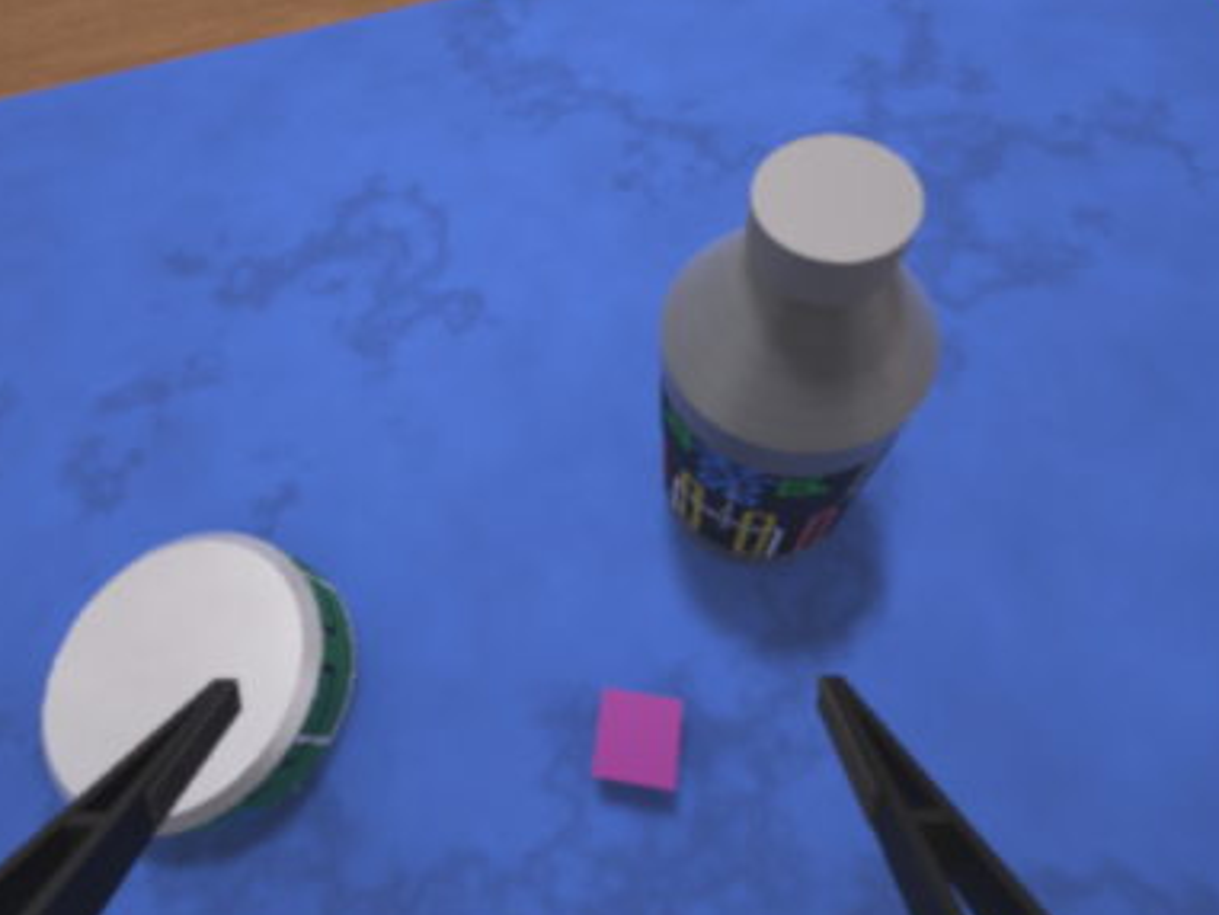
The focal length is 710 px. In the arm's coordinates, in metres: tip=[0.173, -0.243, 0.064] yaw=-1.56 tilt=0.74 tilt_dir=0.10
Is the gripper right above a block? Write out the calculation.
Block: at (638, 740)
Spot straight below the gripper: (604, 730)
Gap right in the image ≈ 0.012 m
Gap up in the image ≈ -0.003 m
Image right, in the arm's axes = (cos(yaw), sin(yaw)) = (cos(-1.56), sin(-1.56)) = (0.011, -1.000)
Image up, in the arm's axes = (-sin(yaw), cos(yaw)) = (1.000, 0.011)
Move = gap right × image right + gap up × image up = 0.012 × (0.011, -1.000) + (-0.003) × (1.000, 0.011) = (-0.003, -0.012) m
Goal = tip + move = (0.173, -0.243) + (-0.003, -0.012) = (0.170, -0.255) m
Distance to move = √((-0.003)² + (-0.012)²) = 0.012 m
Lined up (within 0.02 m)? 0.012 < 0.02, so yes
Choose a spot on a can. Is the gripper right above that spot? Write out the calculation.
Can: at (190, 641)
Spot straight below the gripper: (604, 730)
Gap right in the image ≈ -0.121 m
Gap up in the image ≈ 0.024 m
Image right, in the arm's axes = (cos(yaw), sin(yaw)) = (cos(-1.56), sin(-1.56)) = (0.011, -1.000)
Image up, in the arm's axes = (-sin(yaw), cos(yaw)) = (1.000, 0.011)
Move = gap right × image right + gap up × image up = -0.121 × (0.011, -1.000) + 0.024 × (1.000, 0.011) = (0.023, 0.121) m
Goal = tip + move = (0.173, -0.243) + (0.023, 0.121) = (0.196, -0.122) m
Distance to move = √(0.023² + 0.121²) = 0.123 m
Lined up (within 0.02 m)? 0.123 ≥ 0.02, so no
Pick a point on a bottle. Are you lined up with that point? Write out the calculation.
Bottle: at (795, 353)
Spot straight below the gripper: (604, 730)
Gap right in the image ≈ 0.049 m
Gap up in the image ≈ 0.063 m
Image right, in the arm's axes = (cos(yaw), sin(yaw)) = (cos(-1.56), sin(-1.56)) = (0.011, -1.000)
Image up, in the arm's axes = (-sin(yaw), cos(yaw)) = (1.000, 0.011)
Move = gap right × image right + gap up × image up = 0.049 × (0.011, -1.000) + 0.063 × (1.000, 0.011) = (0.064, -0.048) m
Goal = tip + move = (0.173, -0.243) + (0.064, -0.048) = (0.237, -0.291) m
Distance to move = √(0.064² + (-0.048)²) = 0.080 m
Lined up (within 0.02 m)? 0.080 ≥ 0.02, so no
